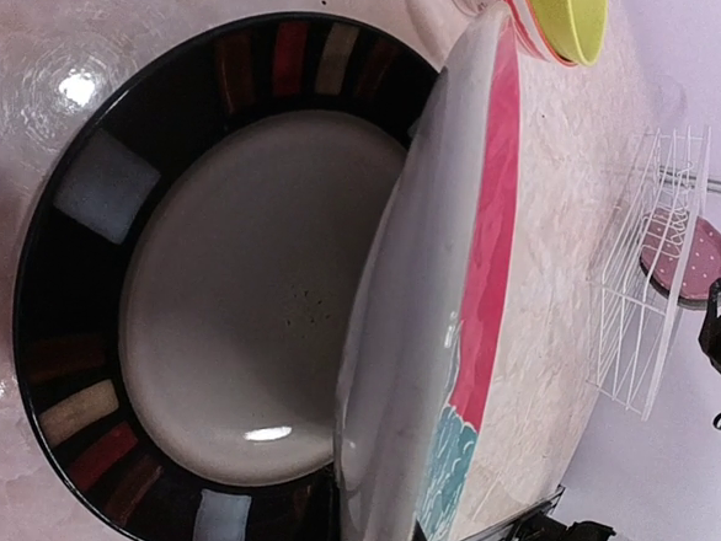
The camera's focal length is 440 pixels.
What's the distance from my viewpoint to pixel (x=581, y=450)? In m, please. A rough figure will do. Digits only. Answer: 0.78
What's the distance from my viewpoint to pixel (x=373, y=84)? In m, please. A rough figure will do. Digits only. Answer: 0.15
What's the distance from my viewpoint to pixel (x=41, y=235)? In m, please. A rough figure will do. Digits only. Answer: 0.09
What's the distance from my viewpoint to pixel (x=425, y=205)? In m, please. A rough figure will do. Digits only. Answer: 0.07
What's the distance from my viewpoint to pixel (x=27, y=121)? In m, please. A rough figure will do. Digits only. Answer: 0.10
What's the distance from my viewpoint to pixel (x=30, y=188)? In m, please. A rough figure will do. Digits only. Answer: 0.10
